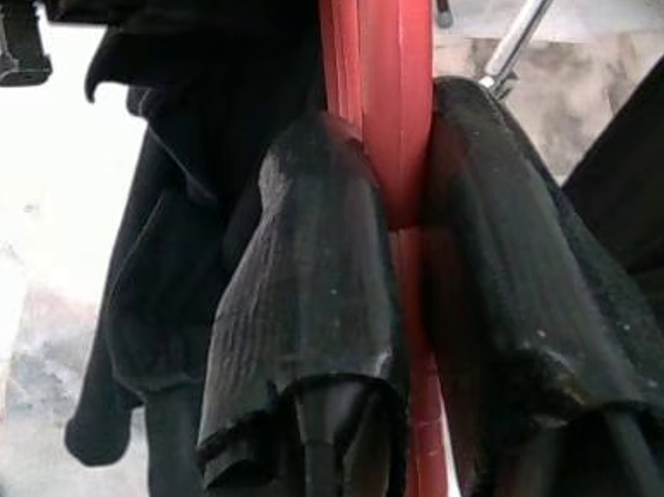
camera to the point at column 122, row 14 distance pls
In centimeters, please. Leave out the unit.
15.5

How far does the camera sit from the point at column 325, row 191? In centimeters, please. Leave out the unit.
7.2

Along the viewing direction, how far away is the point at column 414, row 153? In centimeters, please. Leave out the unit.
7.8

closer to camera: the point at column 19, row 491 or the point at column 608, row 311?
point at column 608, row 311

